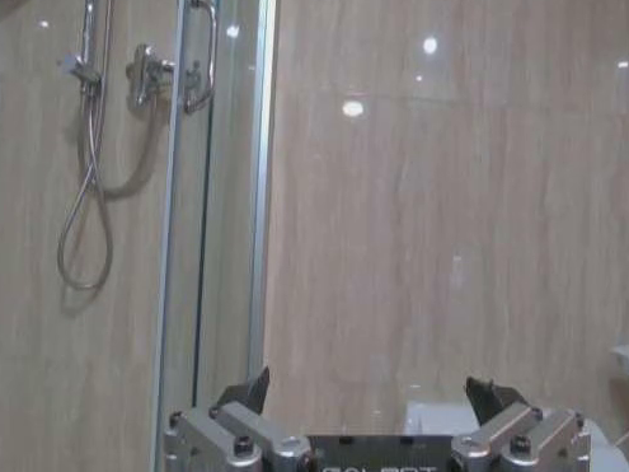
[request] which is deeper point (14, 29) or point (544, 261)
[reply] point (14, 29)
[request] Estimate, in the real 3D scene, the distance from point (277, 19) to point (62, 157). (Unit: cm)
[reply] roughly 65.5 cm
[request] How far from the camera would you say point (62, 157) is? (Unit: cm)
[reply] roughly 121.2 cm
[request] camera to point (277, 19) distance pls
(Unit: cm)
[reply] roughly 119.7 cm
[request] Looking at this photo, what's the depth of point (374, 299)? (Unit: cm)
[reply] roughly 110.5 cm
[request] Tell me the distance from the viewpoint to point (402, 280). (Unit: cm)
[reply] roughly 110.6 cm
